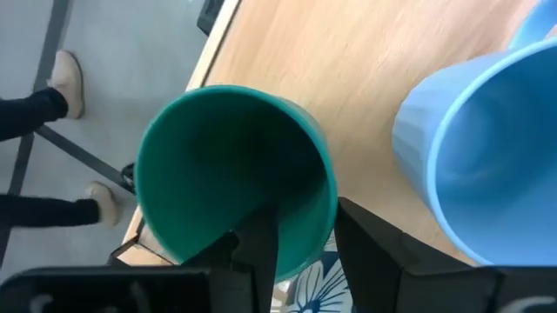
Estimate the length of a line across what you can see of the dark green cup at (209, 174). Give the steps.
Physical span: about 7.0 cm
Edges: (136, 159), (336, 200)
Apparent span = sqrt((336 - 136)^2 + (200 - 159)^2) = 204 px
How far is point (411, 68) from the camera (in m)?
0.172
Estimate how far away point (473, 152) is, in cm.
17.0
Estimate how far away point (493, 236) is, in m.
0.122
